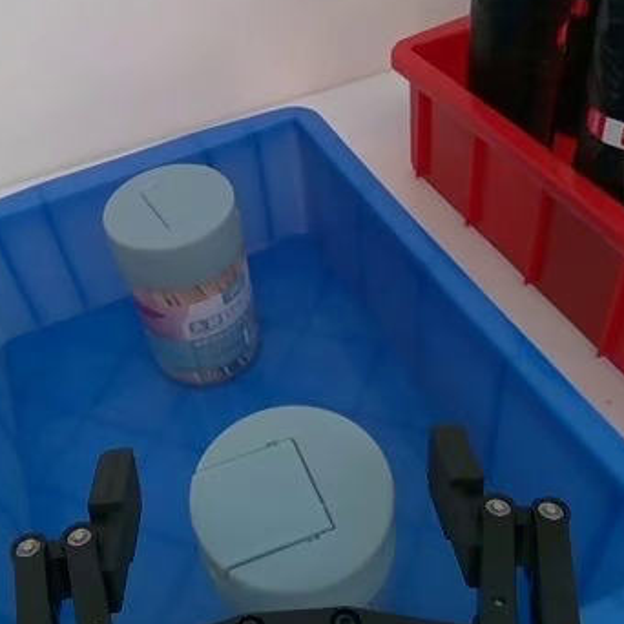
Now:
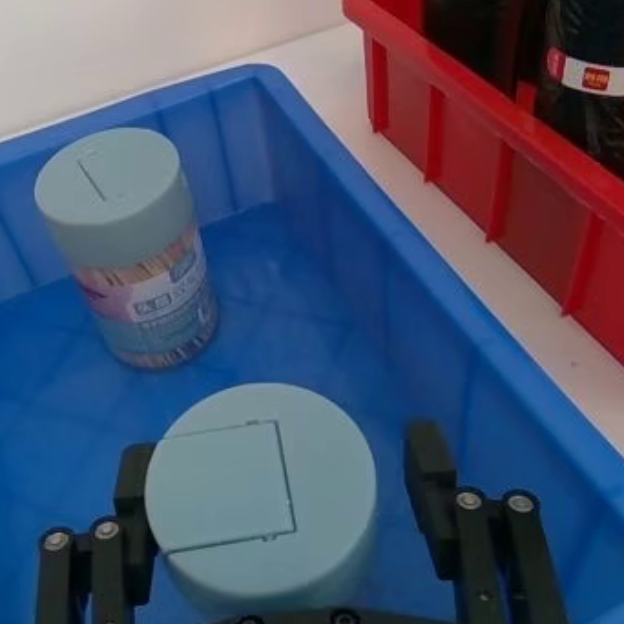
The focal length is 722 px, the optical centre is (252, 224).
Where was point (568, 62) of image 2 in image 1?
[608, 123]
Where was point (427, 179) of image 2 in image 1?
[468, 223]
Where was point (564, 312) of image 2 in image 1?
[600, 353]
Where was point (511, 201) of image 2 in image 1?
[550, 247]
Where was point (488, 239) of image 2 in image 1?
[526, 282]
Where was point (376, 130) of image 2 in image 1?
[419, 175]
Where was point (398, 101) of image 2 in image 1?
[441, 149]
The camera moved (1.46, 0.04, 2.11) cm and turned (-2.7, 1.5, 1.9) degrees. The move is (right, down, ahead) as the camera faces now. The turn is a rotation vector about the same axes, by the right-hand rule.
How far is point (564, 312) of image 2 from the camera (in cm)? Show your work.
Same point in image 1: (600, 353)
Lens distortion: small
Without the rotation = (600, 353) rotated by (2.7, -1.5, -1.9) degrees = (578, 306)
Parallax in x = 578 - 564 = 14 px
Pixels from centre = 578 - 252 = 326 px
Depth = (focal length × move right - pixels from centre × move ahead) / parallax = (722 × 1.46 - 326 × 2.11) / 14 = (1054.12 - 687.86) / 14 = 366.26 / 14 = 26.2 cm
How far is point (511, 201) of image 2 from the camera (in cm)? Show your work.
Same point in image 1: (550, 247)
Lens distortion: small
Without the rotation = (550, 247) rotated by (2.7, -1.5, -1.9) degrees = (528, 203)
Parallax in x = 528 - 511 = 17 px
Pixels from centre = 528 - 252 = 276 px
Depth = (focal length × move right - pixels from centre × move ahead) / parallax = (722 × 1.46 - 276 × 2.11) / 17 = (1054.12 - 582.36) / 17 = 471.76 / 17 = 27.8 cm
